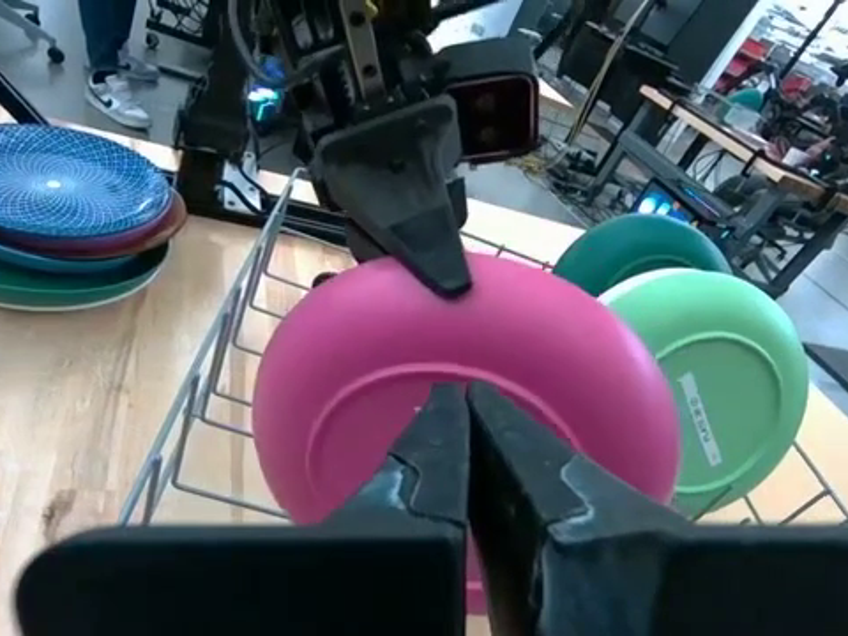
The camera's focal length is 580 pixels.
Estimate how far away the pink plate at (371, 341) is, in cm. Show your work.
True size ~ 16.4 cm
Edge pixels: (255, 396), (659, 372)
Size in pixels = sqrt((659 - 255)**2 + (396 - 372)**2) = 405 px
Depth = focal length * true size / size in pixels = 580 * 16.4 / 405 = 23.5 cm
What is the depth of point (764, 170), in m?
3.055
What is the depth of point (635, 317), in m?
0.503
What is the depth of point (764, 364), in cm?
51.7
